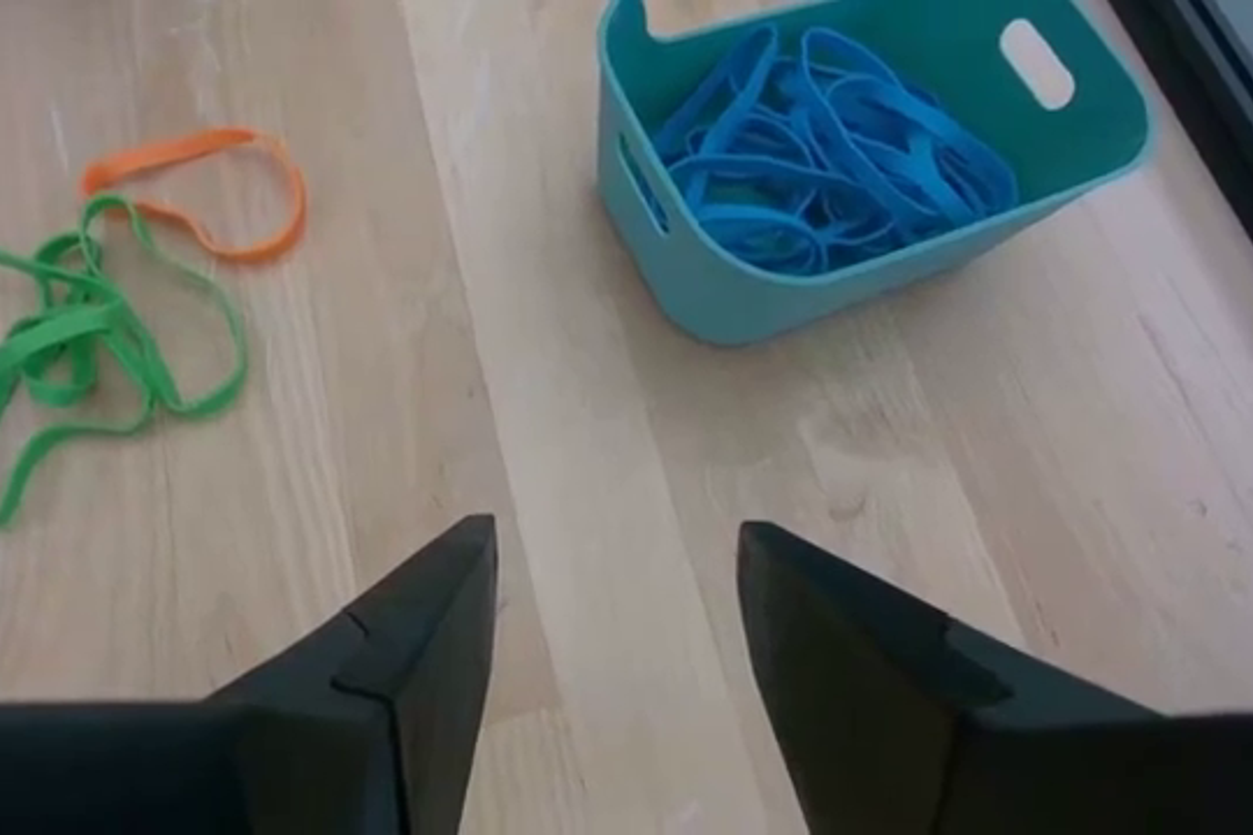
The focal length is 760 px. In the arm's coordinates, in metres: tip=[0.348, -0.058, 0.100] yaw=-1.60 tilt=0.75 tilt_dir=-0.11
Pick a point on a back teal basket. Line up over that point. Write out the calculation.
Back teal basket: at (1073, 147)
Where the gripper would land: (560, 633)
Offset right in the image ≈ 0.160 m
Offset up in the image ≈ 0.146 m
Image right, in the arm's axes = (cos(yaw), sin(yaw)) = (cos(-1.60), sin(-1.60)) = (-0.029, -1.000)
Image up, in the arm's axes = (-sin(yaw), cos(yaw)) = (1.000, -0.029)
Move = offset right · image right + offset up · image up = 0.160 · (-0.029, -1.000) + 0.146 · (1.000, -0.029) = (0.141, -0.164) m
New position = tip + move = (0.348, -0.058) + (0.141, -0.164) = (0.489, -0.222) m
Length of the move = √(0.141² + (-0.164)²) = 0.216 m
Already lined up (within 0.02 m)? 0.216 ≥ 0.02, so no
